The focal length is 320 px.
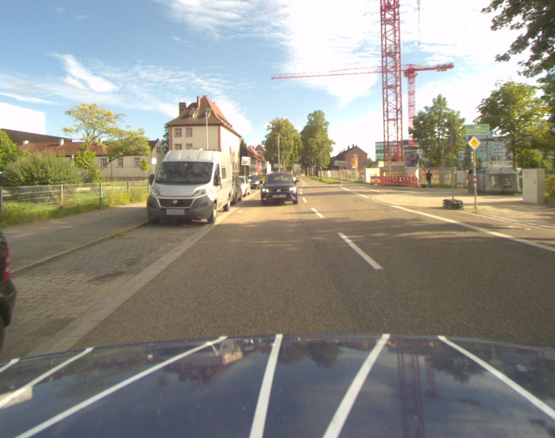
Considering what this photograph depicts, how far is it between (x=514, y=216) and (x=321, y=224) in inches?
266

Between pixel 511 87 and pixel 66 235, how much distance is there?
1053 inches

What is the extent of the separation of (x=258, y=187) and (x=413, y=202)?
19.1 meters

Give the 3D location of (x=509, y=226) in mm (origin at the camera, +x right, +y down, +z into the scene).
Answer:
(6484, 189, 8926)

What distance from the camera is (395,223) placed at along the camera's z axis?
9694 mm

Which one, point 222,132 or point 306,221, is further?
point 222,132

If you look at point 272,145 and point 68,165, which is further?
point 272,145

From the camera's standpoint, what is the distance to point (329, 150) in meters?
75.9

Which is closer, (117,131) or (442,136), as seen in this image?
(117,131)

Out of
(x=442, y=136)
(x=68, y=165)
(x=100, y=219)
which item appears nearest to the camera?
(x=100, y=219)

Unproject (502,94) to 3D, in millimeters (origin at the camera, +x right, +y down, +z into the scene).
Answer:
(16303, -9023, 21780)

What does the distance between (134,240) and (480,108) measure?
24.2 metres

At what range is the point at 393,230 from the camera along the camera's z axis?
856 cm

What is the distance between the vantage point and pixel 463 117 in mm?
31358

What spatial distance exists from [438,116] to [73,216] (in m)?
31.6

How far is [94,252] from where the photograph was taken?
7.07 meters

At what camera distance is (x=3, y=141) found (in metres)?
40.8

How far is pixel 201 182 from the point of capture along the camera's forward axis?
10033mm

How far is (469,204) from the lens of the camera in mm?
13938

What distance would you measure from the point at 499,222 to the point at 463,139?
82.6ft

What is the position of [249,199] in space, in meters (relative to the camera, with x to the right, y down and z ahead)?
(-1.85, -1.34, 20.92)

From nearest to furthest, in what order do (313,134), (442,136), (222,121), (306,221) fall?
(306,221) → (442,136) → (222,121) → (313,134)

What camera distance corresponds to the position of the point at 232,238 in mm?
8444
